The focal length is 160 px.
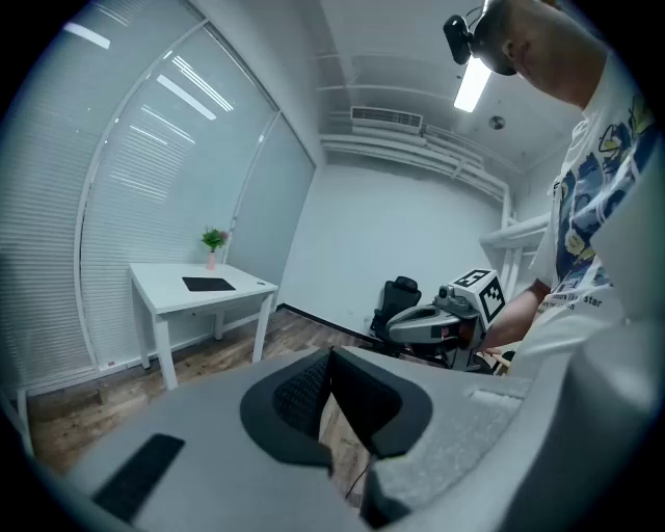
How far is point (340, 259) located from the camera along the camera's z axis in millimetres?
2376

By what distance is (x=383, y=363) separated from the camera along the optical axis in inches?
3.10

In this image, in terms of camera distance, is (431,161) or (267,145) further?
(431,161)

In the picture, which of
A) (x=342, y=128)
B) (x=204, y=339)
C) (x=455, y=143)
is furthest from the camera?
(x=342, y=128)

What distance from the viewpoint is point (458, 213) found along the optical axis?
2.051m

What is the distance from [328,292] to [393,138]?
2.432 meters

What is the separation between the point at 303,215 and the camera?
244.1 centimetres

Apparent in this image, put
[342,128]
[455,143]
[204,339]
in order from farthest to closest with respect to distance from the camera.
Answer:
[342,128], [455,143], [204,339]

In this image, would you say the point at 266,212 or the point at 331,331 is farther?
the point at 331,331

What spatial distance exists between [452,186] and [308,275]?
9.279 ft

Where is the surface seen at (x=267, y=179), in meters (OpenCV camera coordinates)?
(-0.695, -0.930, 1.470)

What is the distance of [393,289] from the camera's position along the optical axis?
2.142m

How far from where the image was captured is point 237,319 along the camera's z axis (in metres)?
1.661

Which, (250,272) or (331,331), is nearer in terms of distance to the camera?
(250,272)

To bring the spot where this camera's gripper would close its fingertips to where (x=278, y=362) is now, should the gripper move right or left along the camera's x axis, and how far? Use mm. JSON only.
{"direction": "left", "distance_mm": 39}

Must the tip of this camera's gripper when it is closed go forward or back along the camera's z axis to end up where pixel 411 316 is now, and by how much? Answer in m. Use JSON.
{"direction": "forward", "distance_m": 0.148}

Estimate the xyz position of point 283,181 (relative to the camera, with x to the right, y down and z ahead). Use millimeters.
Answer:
(-604, -1037, 1718)

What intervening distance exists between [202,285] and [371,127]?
2.613 metres

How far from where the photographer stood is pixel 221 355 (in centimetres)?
113.8

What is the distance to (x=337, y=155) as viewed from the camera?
2.416 meters

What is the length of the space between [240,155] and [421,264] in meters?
2.561

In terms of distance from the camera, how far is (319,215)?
2.413 metres

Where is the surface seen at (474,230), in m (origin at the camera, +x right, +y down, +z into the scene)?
(2.280, -0.592, 1.996)

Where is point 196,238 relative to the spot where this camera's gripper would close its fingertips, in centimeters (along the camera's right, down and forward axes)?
(-104.8, -27.0, 86.0)

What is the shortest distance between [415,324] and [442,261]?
8.055 ft

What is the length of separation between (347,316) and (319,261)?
0.972 m

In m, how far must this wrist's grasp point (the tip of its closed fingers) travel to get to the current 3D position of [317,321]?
2.555
